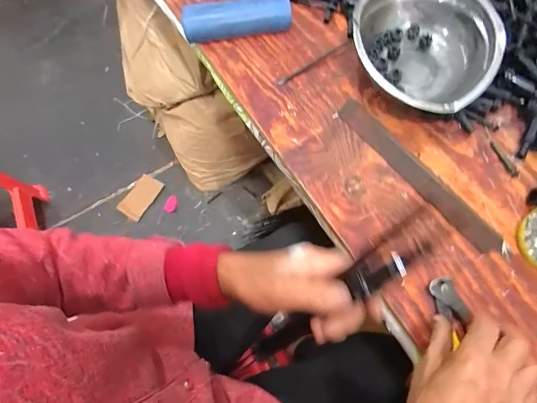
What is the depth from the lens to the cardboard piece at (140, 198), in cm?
126.8
